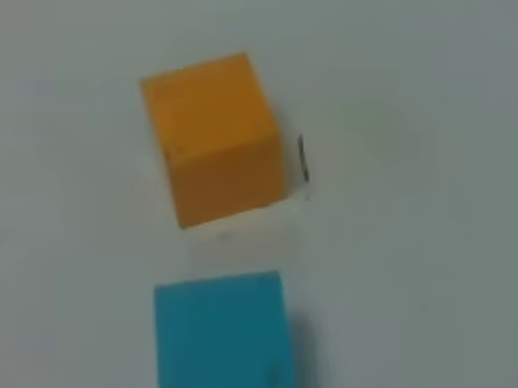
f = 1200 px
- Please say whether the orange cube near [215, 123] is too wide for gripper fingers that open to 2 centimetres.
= yes
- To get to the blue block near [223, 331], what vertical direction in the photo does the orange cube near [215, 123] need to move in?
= down
